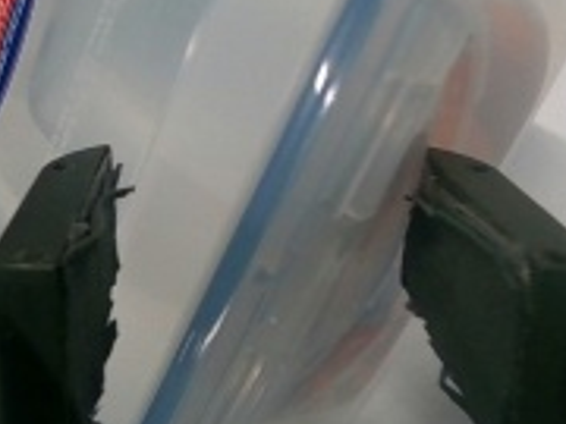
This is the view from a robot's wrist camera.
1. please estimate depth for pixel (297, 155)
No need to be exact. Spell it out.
Nine centimetres
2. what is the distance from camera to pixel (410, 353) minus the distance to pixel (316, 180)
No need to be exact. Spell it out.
Seven centimetres
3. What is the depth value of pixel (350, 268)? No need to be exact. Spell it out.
Ten centimetres
